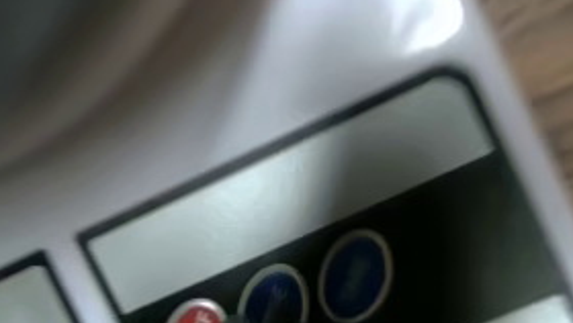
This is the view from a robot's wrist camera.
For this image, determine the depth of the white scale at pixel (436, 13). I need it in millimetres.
100 millimetres
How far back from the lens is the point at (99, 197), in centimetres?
10.9 centimetres
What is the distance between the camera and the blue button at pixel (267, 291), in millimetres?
108 millimetres
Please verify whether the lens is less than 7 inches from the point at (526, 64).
yes
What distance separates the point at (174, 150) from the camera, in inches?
4.2 inches
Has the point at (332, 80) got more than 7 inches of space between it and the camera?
no
